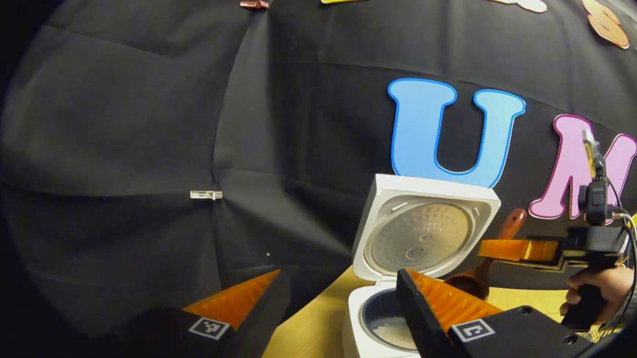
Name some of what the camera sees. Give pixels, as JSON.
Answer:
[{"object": "open rice cooker", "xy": [390, 339]}]

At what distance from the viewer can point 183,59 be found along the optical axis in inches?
18.67

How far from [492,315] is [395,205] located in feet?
0.880

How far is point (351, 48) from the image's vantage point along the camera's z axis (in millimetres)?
537

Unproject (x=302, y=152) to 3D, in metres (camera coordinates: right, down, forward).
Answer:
(-0.048, -0.087, 0.688)

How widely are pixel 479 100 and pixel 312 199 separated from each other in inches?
21.94

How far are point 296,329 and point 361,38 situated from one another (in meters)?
0.844

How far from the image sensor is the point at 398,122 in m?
0.532

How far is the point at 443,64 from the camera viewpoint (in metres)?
0.442

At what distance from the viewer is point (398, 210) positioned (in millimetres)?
334

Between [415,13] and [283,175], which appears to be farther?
[283,175]

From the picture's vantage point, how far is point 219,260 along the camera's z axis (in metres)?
0.670

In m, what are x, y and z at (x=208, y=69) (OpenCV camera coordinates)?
(-0.323, -0.343, 0.547)

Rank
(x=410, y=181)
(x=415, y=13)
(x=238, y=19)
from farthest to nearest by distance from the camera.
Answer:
(x=238, y=19) → (x=415, y=13) → (x=410, y=181)

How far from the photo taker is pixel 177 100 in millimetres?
502

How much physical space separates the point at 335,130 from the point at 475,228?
442mm

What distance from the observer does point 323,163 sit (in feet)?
2.182

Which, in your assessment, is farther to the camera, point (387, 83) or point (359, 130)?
point (359, 130)
